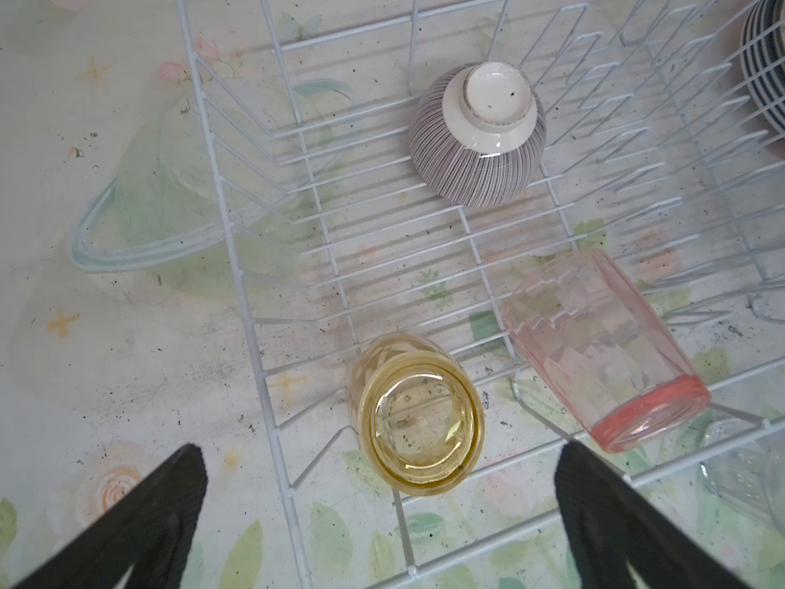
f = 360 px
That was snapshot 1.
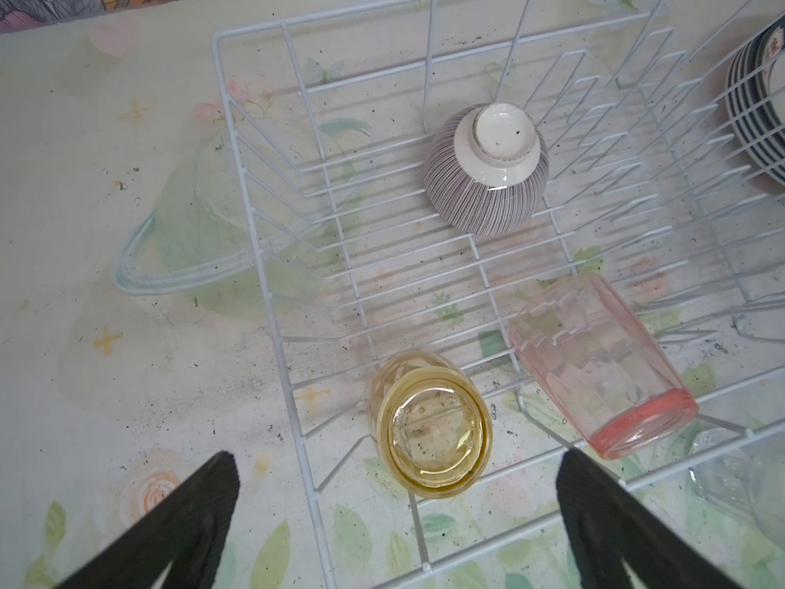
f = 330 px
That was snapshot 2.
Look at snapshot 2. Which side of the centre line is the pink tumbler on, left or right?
right
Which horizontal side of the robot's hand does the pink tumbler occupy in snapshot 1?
right
